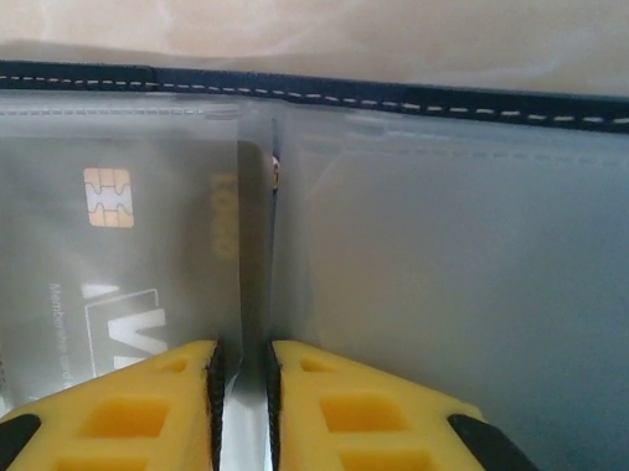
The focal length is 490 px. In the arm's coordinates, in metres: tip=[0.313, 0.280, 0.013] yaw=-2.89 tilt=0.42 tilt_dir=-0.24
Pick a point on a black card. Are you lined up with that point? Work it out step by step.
Black card: at (94, 236)
Where the gripper would land: (246, 363)
Offset right in the image ≈ -0.027 m
Offset up in the image ≈ 0.025 m
Image right, in the arm's axes = (cos(yaw), sin(yaw)) = (cos(-2.89), sin(-2.89)) = (-0.969, -0.249)
Image up, in the arm's axes = (-sin(yaw), cos(yaw)) = (0.249, -0.969)
Move = offset right × image right + offset up × image up = -0.027 × (-0.969, -0.249) + 0.025 × (0.249, -0.969) = (0.032, -0.018) m
Goal = tip + move = (0.313, 0.280) + (0.032, -0.018) = (0.345, 0.262) m
Length of the move = √(0.032² + (-0.018)²) = 0.037 m
Lined up (within 0.02 m)? 0.037 ≥ 0.02, so no
